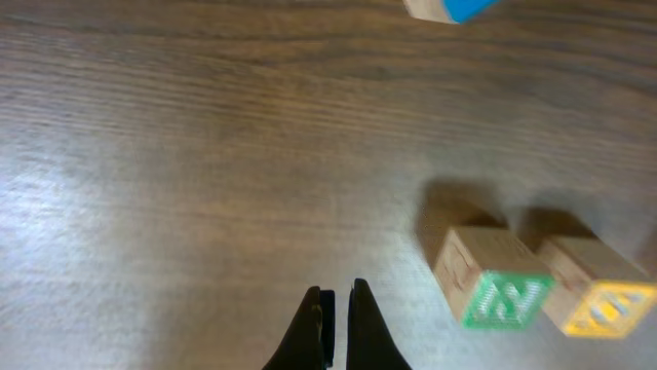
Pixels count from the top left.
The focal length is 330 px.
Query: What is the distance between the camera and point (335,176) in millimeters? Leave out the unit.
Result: 131
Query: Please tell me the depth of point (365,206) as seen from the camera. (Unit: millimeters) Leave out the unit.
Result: 139
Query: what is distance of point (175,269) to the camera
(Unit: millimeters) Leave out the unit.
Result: 146
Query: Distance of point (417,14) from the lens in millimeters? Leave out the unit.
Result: 102
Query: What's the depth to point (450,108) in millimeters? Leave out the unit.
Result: 122
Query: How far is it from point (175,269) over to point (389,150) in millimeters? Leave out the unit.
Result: 106
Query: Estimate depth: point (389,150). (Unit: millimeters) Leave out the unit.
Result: 128
